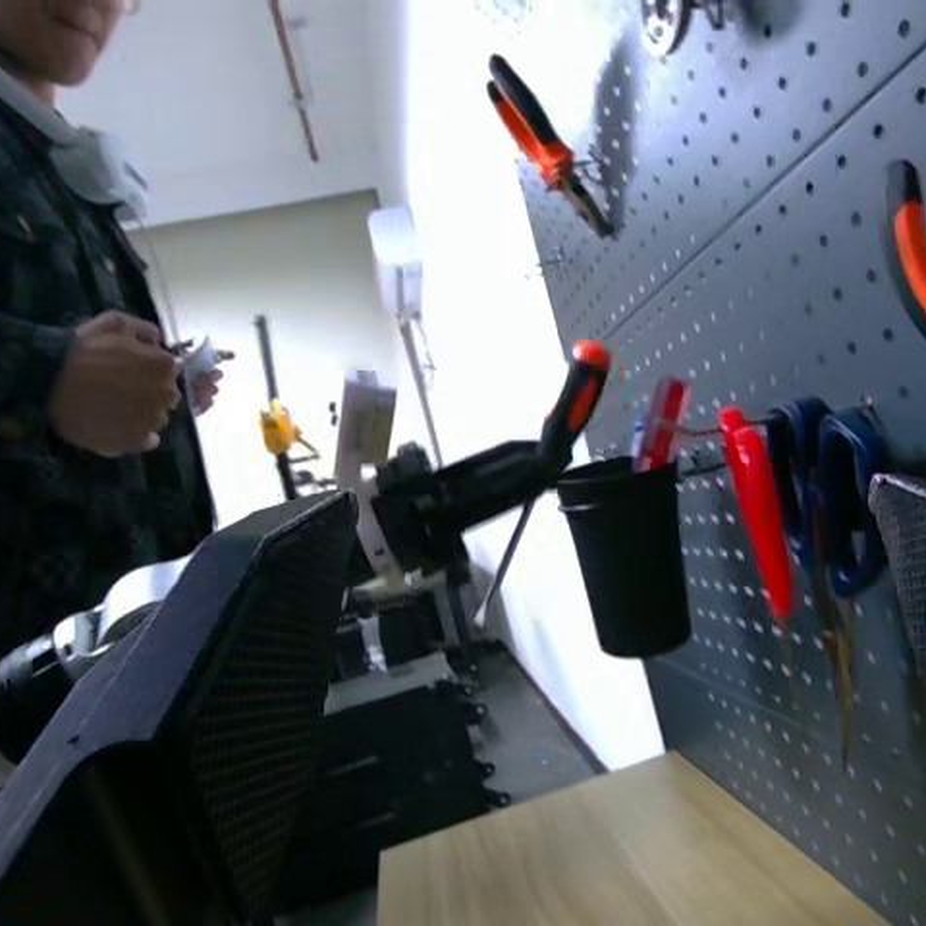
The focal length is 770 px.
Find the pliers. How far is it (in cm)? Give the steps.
Position in the image: (516, 105)
Edge pixels: (490, 66), (604, 236)
Size in pixels = sqrt((604 - 490)^2 + (236 - 66)^2) = 205 px
True size: about 15.3 cm
Distance from the camera = focal length * true size / size in pixels = 770 * 15.3 / 205 = 57.5 cm
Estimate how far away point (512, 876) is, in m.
0.61
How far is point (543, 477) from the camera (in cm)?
40.5
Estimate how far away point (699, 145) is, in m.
0.41
